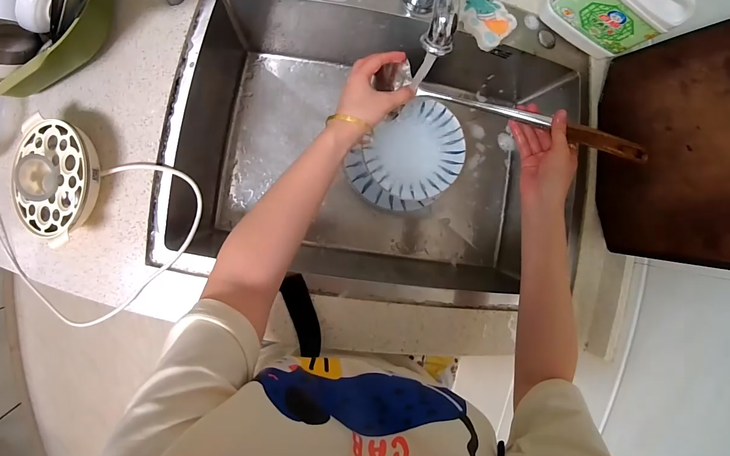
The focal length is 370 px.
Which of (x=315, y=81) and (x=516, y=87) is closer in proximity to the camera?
(x=315, y=81)

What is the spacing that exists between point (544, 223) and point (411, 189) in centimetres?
27.3

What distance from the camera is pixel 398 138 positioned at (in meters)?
0.599

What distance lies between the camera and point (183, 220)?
433mm

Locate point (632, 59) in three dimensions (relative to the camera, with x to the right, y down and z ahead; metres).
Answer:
(0.404, -0.250, 0.413)

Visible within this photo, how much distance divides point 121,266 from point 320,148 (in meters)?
0.314

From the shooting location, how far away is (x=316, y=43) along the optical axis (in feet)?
1.896

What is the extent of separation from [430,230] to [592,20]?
0.466 metres

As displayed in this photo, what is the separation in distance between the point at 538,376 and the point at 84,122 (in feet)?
2.167

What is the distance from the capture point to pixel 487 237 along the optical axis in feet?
2.279

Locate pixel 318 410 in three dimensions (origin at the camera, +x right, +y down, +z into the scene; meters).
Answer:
(-0.036, 0.137, 0.255)

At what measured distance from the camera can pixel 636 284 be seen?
0.454 metres

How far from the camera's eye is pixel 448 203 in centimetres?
69.0

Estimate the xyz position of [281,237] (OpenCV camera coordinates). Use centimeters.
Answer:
(-7.4, 0.9, 32.4)

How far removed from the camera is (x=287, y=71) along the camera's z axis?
2.070 feet

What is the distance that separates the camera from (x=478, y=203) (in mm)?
692

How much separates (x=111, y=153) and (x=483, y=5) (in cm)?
55.2

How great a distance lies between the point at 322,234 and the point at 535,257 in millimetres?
399

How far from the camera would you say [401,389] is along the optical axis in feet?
0.976
